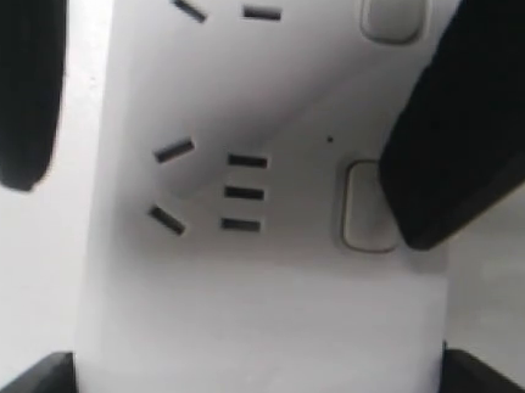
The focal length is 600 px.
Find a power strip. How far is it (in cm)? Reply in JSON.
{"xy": [261, 319], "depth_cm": 11.2}
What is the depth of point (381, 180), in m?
0.115
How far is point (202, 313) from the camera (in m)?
0.112
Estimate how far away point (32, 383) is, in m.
0.104
